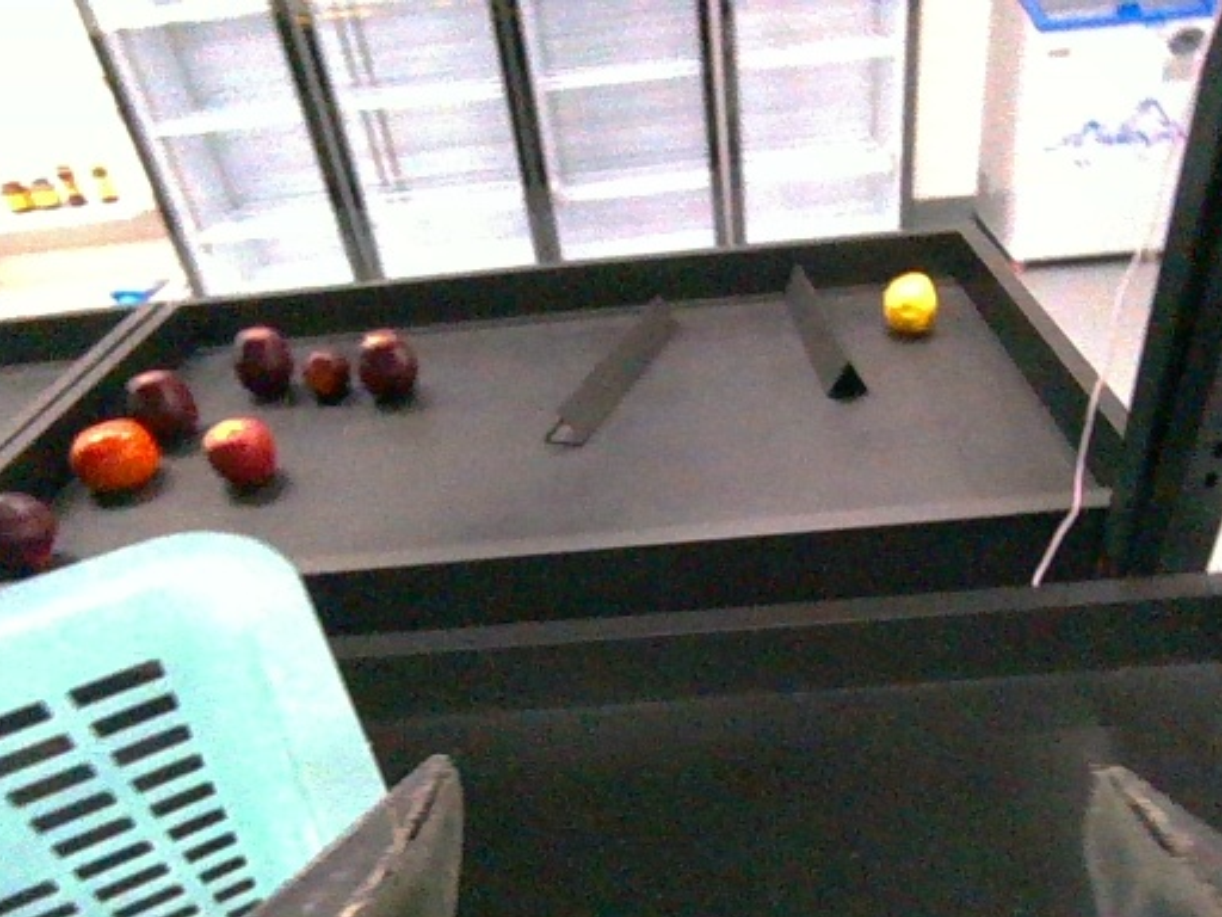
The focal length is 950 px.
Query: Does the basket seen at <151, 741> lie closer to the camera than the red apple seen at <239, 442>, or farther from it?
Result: Closer.
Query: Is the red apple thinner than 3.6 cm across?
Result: Nope.
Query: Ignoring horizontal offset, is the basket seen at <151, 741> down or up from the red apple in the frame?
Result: Down.
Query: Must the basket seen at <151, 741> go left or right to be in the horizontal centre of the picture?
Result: Right.
